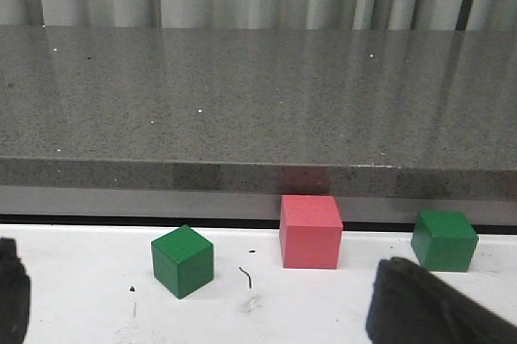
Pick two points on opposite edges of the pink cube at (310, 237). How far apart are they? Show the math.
True size ≈ 8.0 cm
Edges: (310, 267), (312, 196)
Size in pixels = √((312 − 310)² + (267 − 196)²) = 71 px
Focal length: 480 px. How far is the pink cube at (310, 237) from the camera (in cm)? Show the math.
Depth = focal length × true size ÷ size in pixels = 480 × 8.0 ÷ 71 = 54.1 cm
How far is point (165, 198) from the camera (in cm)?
58.7
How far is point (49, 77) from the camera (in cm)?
81.1
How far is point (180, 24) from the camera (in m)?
1.10
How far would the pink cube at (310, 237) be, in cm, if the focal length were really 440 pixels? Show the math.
Depth = focal length × true size ÷ size in pixels = 440 × 8.0 ÷ 71 = 49.6 cm
